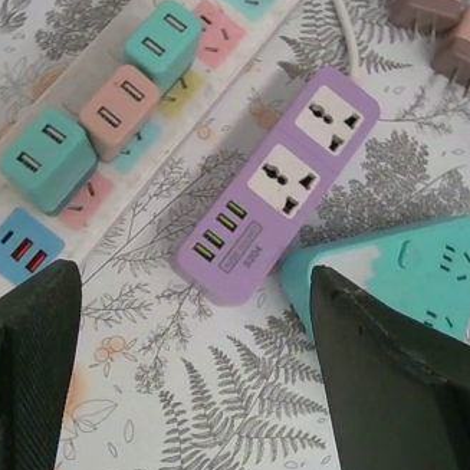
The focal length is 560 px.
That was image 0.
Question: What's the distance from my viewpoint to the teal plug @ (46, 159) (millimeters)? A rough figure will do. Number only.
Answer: 265

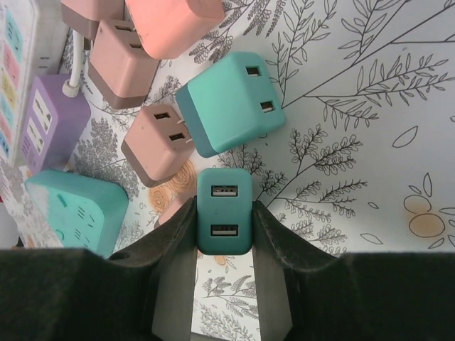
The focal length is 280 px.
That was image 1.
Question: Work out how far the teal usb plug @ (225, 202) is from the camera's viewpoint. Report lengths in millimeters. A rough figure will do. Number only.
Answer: 128

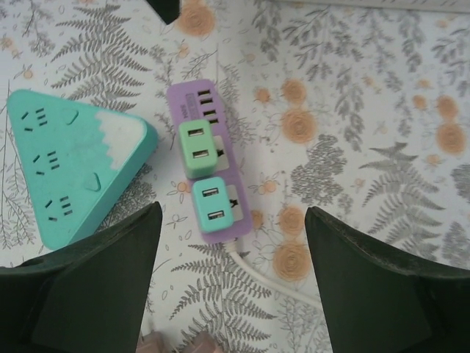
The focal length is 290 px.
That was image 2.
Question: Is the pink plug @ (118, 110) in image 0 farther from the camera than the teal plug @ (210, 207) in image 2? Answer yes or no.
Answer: Yes

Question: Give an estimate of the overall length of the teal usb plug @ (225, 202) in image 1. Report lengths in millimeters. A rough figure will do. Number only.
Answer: 40

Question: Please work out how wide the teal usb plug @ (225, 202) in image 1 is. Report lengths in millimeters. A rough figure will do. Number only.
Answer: 25

